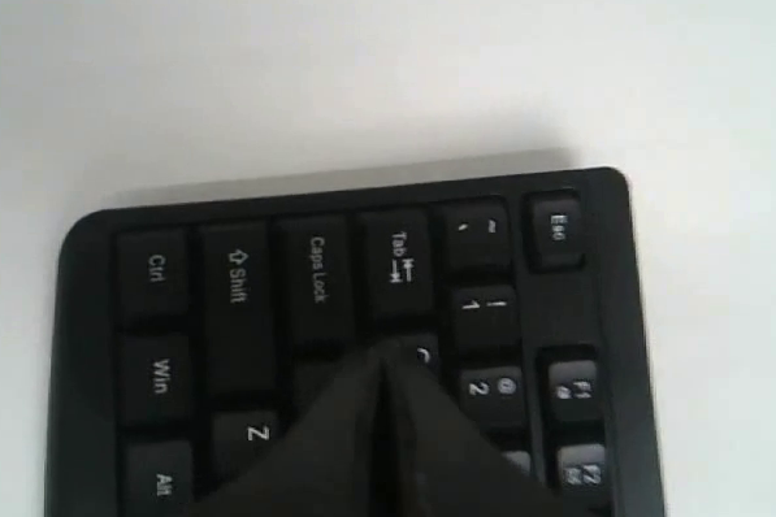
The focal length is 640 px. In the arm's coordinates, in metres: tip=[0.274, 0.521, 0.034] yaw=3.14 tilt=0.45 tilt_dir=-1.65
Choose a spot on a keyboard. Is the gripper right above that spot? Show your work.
Keyboard: pixel (209, 316)
Where the gripper would land: (370, 395)
Offset right in the image ≈ -0.038 m
Offset up in the image ≈ 0.020 m
Image right, in the arm's axes = (cos(yaw), sin(yaw)) = (cos(3.14), sin(3.14)) = (-1.000, 0.002)
Image up, in the arm's axes = (-sin(yaw), cos(yaw)) = (-0.002, -1.000)
Move = offset right * image right + offset up * image up = -0.038 * (-1.000, 0.002) + 0.020 * (-0.002, -1.000) = (0.038, -0.020) m
Goal = tip + move = (0.274, 0.521) + (0.038, -0.020) = (0.312, 0.501) m
Distance to move = sqrt(0.038^2 + (-0.020)^2) = 0.043 m
Lined up (within 0.02 m)? 0.043 >= 0.02, so no
